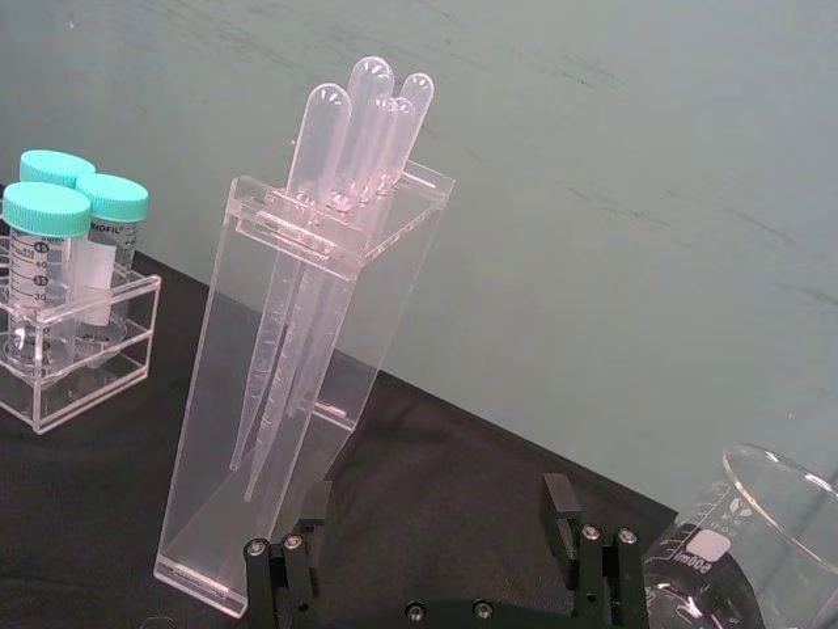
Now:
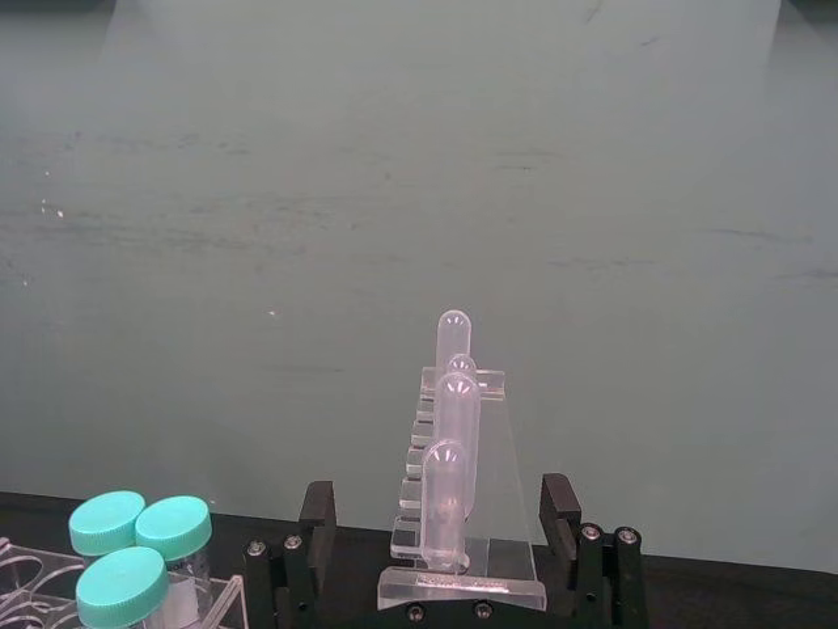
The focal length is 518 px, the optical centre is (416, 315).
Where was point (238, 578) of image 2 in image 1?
[157, 279]
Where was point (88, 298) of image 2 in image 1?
[127, 62]
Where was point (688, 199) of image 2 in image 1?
[726, 173]
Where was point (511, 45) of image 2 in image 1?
out of view
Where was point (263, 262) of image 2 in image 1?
[301, 88]
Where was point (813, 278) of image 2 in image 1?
[810, 297]
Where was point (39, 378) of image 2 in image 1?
[61, 126]
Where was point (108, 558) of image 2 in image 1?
[42, 183]
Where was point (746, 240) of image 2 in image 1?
[764, 235]
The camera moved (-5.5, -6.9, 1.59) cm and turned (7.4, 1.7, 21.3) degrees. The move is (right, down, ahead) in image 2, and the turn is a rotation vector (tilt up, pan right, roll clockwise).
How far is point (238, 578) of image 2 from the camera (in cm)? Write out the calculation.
In image 1: (157, 279)
Lens distortion: small
Without the rotation = (157, 279) rotated by (-7.4, -1.7, -21.3) degrees = (152, 447)
Disparity in y = 447 - 578 = -131 px
Pixels from centre = 447 - 315 = 132 px
Depth = (focal length * move down - pixels from centre * move ahead) / disparity = (518 * (-6.9) - 132 * 1.59) / (-131) = (-3574.2 - 209.88) / (-131) = -3784.08 / (-131) = 28.9 cm
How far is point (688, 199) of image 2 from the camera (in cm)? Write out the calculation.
In image 1: (726, 173)
Lens distortion: small
Without the rotation = (726, 173) rotated by (-7.4, -1.7, -21.3) degrees = (638, 149)
Disparity in x = 638 - 688 = -50 px
Pixels from centre = 638 - 416 = 222 px
Depth = (focal length * move right - pixels from centre * move ahead) / disparity = (518 * (-5.5) - 222 * 1.59) / (-50) = (-2849 - 352.98) / (-50) = -3201.98 / (-50) = 64.0 cm
